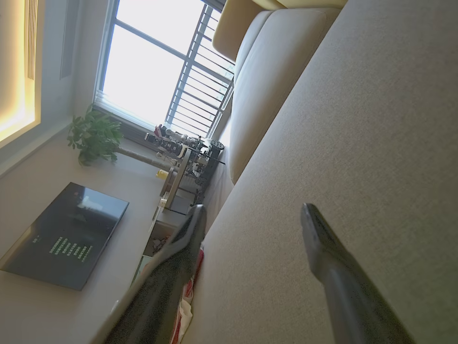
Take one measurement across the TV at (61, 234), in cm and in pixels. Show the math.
Physical span ≈ 73.2 cm
Edges: (35, 220), (99, 255)
Apparent span = sqrt((99 - 35)^2 + (255 - 220)^2) = 73 px
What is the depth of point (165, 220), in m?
2.653
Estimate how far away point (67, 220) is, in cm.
242.7
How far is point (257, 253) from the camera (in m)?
0.284
